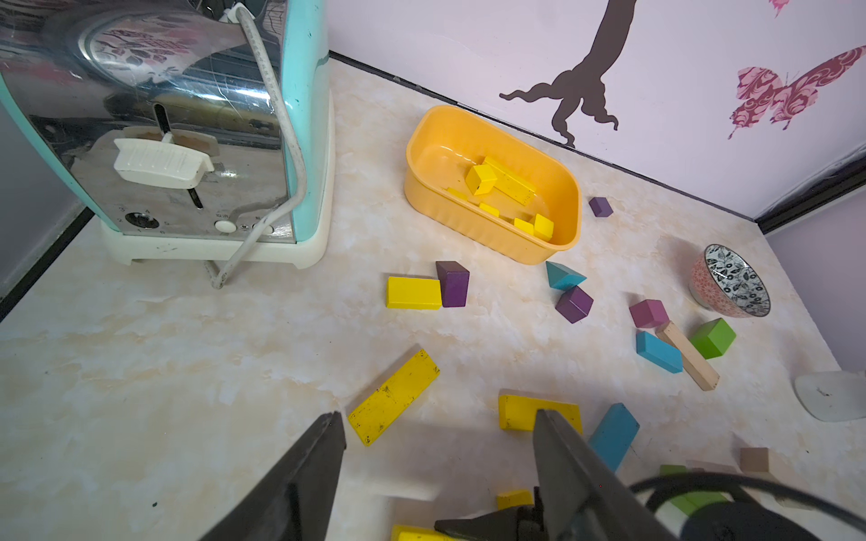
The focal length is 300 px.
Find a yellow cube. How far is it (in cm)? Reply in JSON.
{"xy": [383, 406], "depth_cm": 27.1}
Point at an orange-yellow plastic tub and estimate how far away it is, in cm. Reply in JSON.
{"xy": [452, 141], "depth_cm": 46.8}
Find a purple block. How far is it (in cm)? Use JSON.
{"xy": [452, 273], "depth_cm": 34.4}
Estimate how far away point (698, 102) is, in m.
0.58
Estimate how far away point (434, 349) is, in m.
0.33
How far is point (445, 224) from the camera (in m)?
0.40
